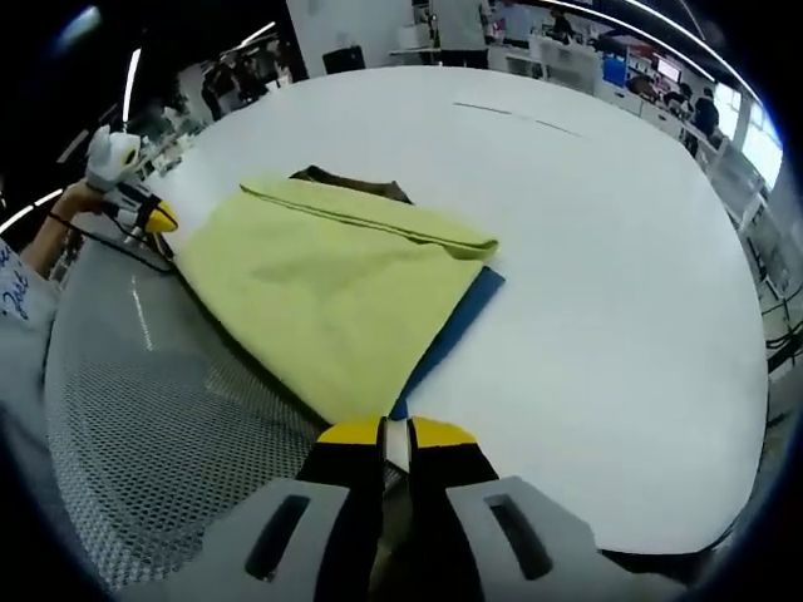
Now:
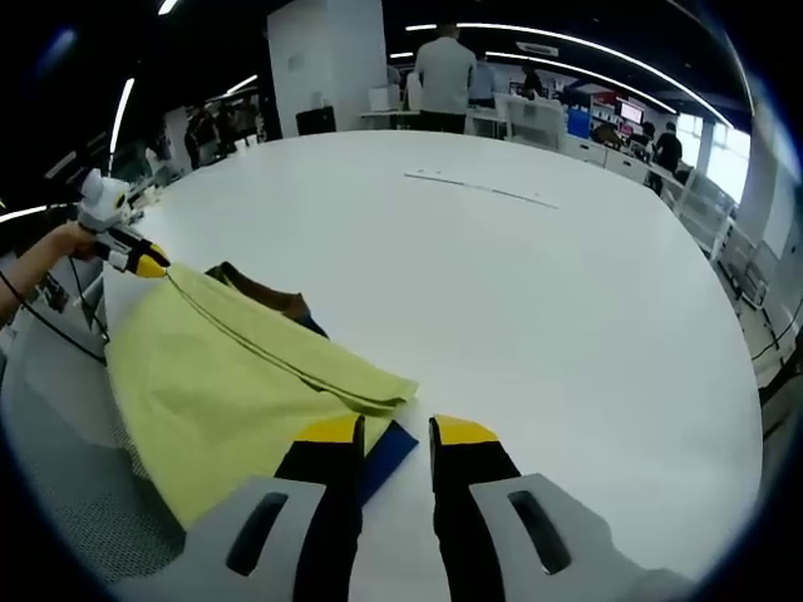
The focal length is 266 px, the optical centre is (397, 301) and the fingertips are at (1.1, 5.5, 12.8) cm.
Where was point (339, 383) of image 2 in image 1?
[439, 234]
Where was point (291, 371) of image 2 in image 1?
[396, 232]
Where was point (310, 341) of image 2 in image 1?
[410, 210]
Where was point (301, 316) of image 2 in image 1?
[399, 197]
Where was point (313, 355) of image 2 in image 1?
[415, 219]
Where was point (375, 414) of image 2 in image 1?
[472, 257]
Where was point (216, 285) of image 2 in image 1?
[305, 183]
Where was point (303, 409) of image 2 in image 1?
[412, 255]
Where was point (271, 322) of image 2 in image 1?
[371, 201]
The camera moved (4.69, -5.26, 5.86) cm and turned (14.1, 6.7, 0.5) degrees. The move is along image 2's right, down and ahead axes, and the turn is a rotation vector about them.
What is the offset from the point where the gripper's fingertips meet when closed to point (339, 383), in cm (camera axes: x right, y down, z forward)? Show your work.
Same point in image 1: (439, 234)
Lens distortion: small
Corrected for the turn = (439, 234) rotated by (-14.1, -6.7, -0.5) degrees = (406, 301)
Parallax in y = 301 - 383 = -82 px
Pixels from centre = 301 - 301 = 0 px
Depth = (focal length × move down - pixels from centre × move ahead) / parallax = (266 × (-5.26) - 0 × 5.86) / (-82) = (-1399.16 - 0) / (-82) = -1399.16 / (-82) = 17.1 cm
Right of the camera ≈ -3.9 cm
Down from the camera ≈ 5.5 cm
Offset = (right, down, depth) - fingertips = (-3.9, 5.5, 17.1) - (1.1, 5.5, 12.8) = (-5.0, 0.0, 4.3) cm
Between the fingers? no
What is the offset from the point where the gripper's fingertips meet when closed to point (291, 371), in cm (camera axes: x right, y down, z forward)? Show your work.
Same point in image 1: (396, 232)
Lens distortion: too large to triangulate
Depth by eye ≈ 17.1 cm
Right of the camera ≈ -7.4 cm
Down from the camera ≈ 4.9 cm
Offset = (right, down, depth) - fingertips = (-7.4, 4.9, 17.1) - (1.1, 5.5, 12.8) = (-8.5, -0.6, 4.3) cm
Between the fingers? no
